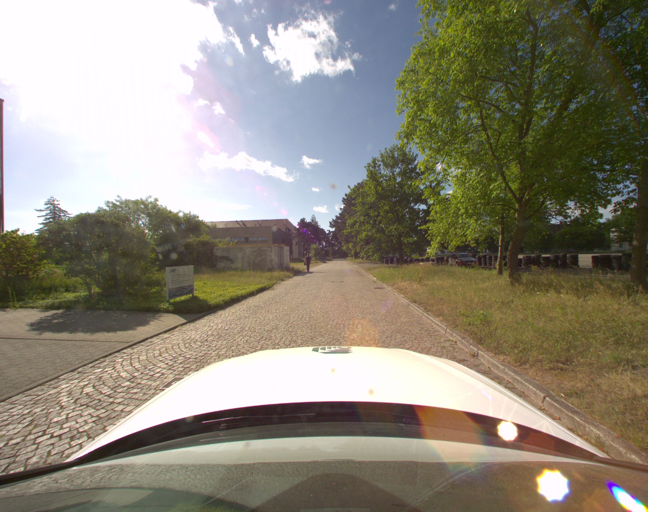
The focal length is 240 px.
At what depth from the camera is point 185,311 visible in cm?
696

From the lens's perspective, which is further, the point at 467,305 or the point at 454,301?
the point at 454,301

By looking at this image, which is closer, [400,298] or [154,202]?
[400,298]

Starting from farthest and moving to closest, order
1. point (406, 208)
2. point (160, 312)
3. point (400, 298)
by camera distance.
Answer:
point (406, 208) → point (400, 298) → point (160, 312)

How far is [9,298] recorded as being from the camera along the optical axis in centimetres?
815

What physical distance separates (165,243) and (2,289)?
14.0m

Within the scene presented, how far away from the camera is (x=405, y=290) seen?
948 centimetres

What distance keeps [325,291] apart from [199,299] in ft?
16.1

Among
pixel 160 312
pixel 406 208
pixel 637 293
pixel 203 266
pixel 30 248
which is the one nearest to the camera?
pixel 637 293

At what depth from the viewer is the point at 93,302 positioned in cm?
745

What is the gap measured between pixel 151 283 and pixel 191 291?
475 cm

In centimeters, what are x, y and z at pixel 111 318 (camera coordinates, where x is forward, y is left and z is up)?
(602, 540, -157)

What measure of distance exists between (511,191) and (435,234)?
3480 mm

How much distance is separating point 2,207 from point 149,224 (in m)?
7.75

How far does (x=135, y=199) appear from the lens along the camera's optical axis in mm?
21081

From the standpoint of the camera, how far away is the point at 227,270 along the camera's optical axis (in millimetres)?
19872

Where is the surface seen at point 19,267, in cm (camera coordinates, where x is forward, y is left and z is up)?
(975, 1242, -50)

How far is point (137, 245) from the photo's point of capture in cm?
961

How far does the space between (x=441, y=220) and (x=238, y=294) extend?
8.12m

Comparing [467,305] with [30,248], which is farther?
[30,248]

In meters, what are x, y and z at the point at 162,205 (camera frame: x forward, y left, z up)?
(22.97, 15.78, 4.61)

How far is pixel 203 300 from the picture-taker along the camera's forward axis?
7.89 meters

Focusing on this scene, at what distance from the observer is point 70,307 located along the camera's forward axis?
7.01 meters
